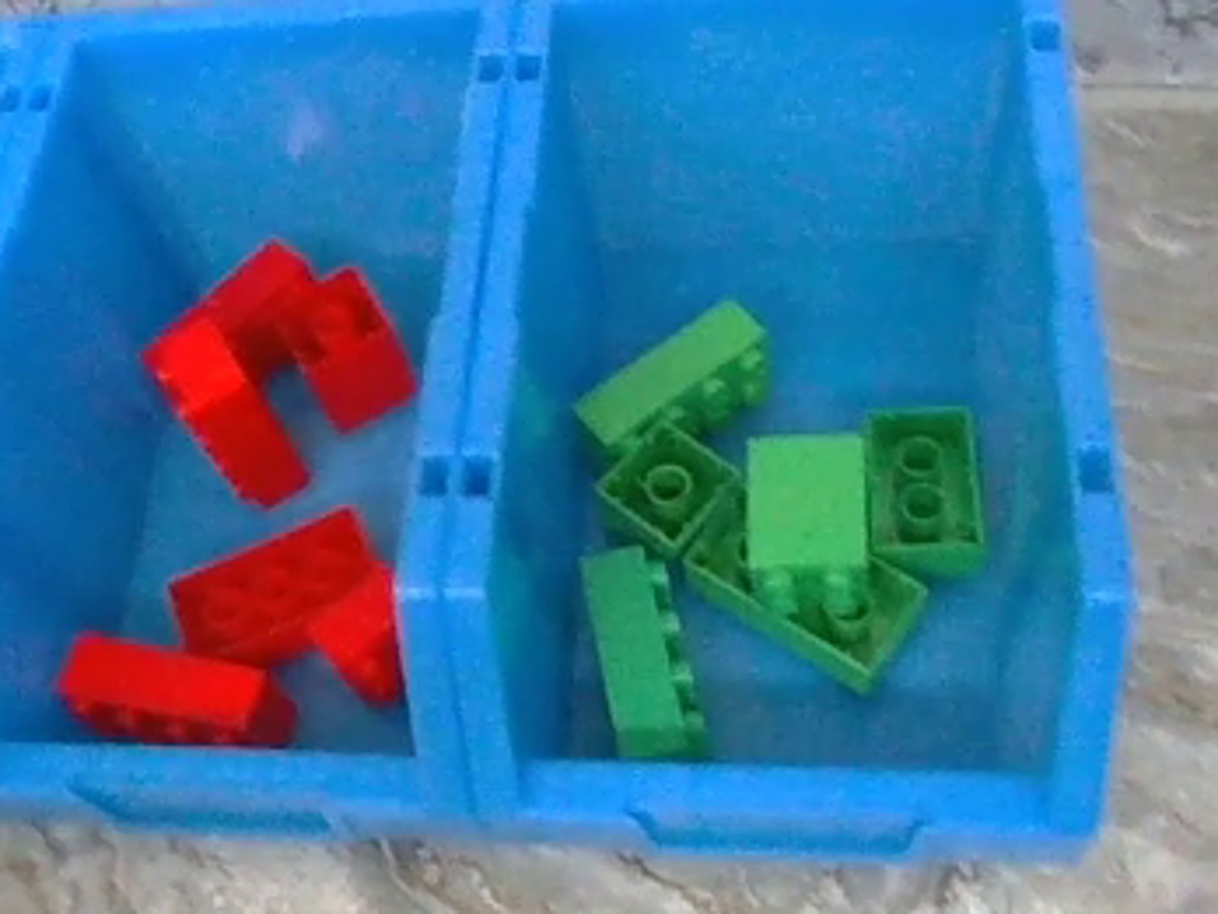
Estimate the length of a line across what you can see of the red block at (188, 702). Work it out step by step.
Real size ≈ 7.2 cm
Opposite edges: (60, 676), (297, 725)
Size in pixels = √((297 - 60)² + (725 - 676)²) = 242 px
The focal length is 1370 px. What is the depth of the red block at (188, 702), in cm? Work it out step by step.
Depth = focal length · real size / size in pixels = 1370 · 7.2 / 242 = 40.8 cm
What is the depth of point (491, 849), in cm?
40.1
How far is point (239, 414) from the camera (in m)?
0.423
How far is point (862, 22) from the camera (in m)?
0.393
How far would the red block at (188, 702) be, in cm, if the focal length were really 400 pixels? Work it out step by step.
Depth = focal length · real size / size in pixels = 400 · 7.2 / 242 = 11.9 cm
